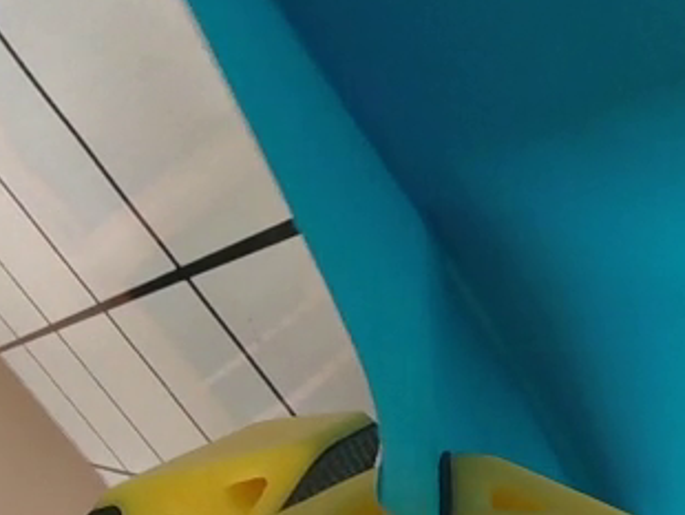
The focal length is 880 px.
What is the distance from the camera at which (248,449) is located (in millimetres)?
129

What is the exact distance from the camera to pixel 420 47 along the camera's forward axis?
0.118 metres

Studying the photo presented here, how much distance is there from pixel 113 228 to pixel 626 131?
0.655 ft

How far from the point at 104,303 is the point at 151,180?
0.123 m

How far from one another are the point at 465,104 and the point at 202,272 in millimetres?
137

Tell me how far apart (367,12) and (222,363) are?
178mm

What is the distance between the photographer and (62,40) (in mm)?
211

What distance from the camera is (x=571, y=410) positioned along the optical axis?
14.0 centimetres

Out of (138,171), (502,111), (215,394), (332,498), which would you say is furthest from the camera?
(215,394)

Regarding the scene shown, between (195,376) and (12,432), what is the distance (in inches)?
15.12

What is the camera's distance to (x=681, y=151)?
3.87 inches

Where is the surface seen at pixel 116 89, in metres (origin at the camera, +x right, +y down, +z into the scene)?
(-0.053, -0.039, 0.207)

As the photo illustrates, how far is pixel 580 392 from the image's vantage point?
136 millimetres

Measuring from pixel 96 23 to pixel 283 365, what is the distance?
10.3 centimetres

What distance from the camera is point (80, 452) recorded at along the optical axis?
63.9cm

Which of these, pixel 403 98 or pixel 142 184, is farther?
pixel 142 184

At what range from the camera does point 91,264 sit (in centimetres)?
31.5

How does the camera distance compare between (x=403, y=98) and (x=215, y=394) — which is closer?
(x=403, y=98)

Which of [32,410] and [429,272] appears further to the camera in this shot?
[32,410]

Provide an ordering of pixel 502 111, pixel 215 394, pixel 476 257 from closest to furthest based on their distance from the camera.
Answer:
1. pixel 502 111
2. pixel 476 257
3. pixel 215 394

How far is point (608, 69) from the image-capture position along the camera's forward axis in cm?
9.9

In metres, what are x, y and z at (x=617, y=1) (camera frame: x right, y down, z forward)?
(0.030, -0.028, 0.092)

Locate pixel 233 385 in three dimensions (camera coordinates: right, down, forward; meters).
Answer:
(-0.034, 0.040, 0.287)
